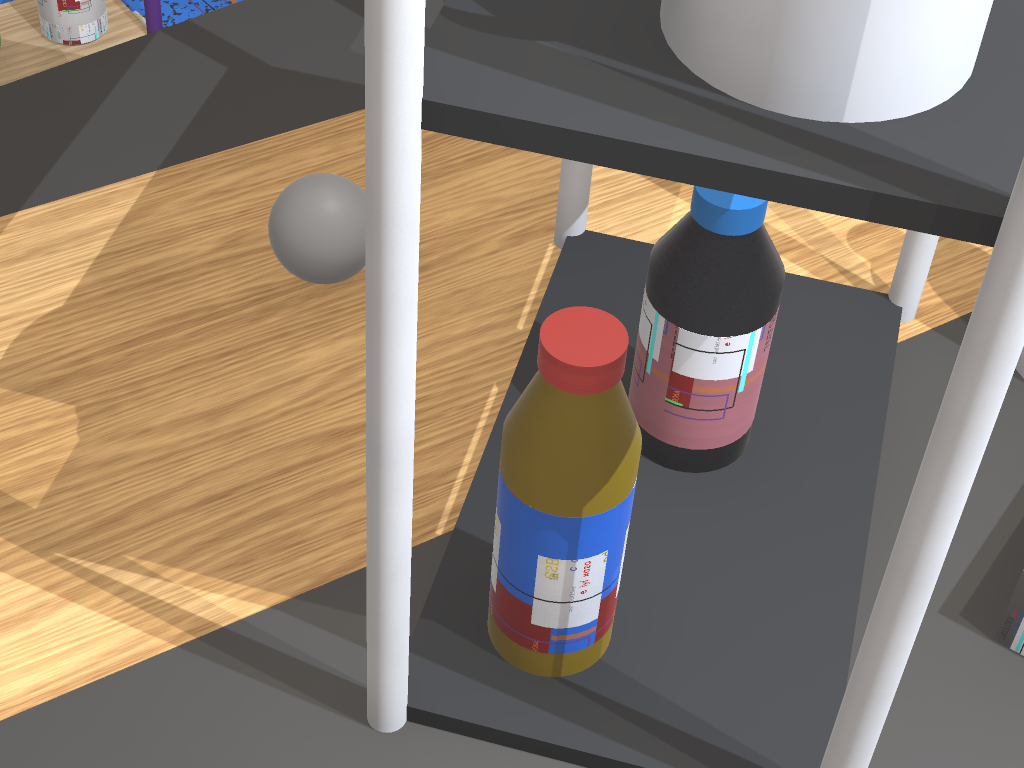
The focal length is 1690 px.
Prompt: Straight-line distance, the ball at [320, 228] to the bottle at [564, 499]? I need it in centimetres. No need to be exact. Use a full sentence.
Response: A straight line from the ball at [320, 228] to the bottle at [564, 499] would be 26 centimetres long.

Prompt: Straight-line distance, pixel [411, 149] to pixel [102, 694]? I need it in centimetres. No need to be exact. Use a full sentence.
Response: A straight line from pixel [411, 149] to pixel [102, 694] would be 30 centimetres long.

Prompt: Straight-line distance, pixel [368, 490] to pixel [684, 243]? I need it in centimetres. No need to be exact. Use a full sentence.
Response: A straight line from pixel [368, 490] to pixel [684, 243] would be 19 centimetres long.

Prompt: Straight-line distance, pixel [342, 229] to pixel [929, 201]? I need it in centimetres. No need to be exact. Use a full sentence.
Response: A straight line from pixel [342, 229] to pixel [929, 201] would be 41 centimetres long.

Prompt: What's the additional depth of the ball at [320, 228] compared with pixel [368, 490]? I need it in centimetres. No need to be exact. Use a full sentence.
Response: Behind pixel [368, 490], at a greater camera distance, sits the ball at [320, 228], by 24 centimetres.

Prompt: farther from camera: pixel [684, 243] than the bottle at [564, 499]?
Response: Yes.

